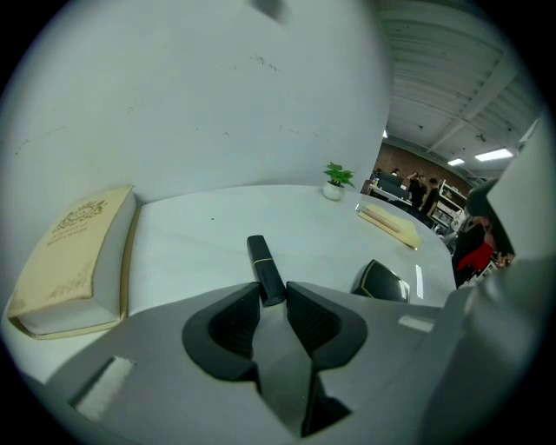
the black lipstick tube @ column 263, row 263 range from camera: 5.0 inches.
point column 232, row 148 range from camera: 10.5 inches.
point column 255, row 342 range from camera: 3.0 inches.
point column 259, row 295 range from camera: 4.4 inches.
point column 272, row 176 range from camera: 15.4 inches.
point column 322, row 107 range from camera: 14.7 inches.
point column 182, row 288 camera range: 3.9 inches.
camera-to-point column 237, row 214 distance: 8.6 inches.
